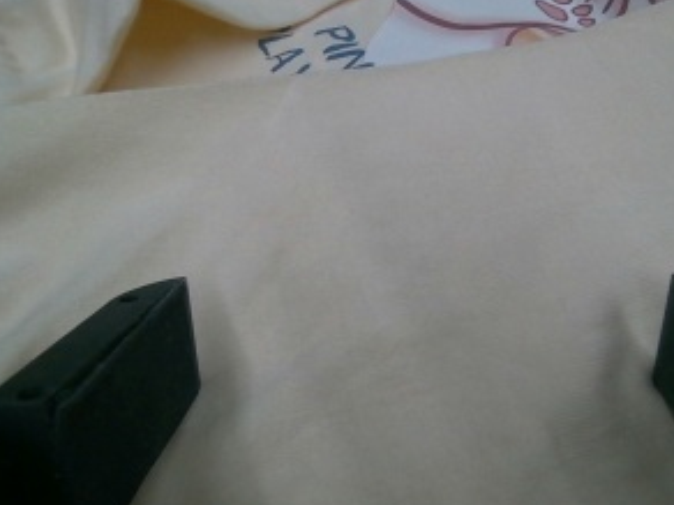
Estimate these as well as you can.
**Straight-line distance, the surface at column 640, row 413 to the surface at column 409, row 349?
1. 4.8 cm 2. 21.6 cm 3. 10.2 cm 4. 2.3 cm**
1.

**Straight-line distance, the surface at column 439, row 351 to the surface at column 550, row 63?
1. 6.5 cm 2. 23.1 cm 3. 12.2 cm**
3.

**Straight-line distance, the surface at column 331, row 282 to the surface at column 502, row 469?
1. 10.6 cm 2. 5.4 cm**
2.

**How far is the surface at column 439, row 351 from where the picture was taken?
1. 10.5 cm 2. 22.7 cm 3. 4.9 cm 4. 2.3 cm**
1.

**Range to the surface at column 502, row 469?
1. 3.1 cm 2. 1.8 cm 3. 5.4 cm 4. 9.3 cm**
4.

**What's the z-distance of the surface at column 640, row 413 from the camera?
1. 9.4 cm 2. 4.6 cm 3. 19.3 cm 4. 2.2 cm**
1.

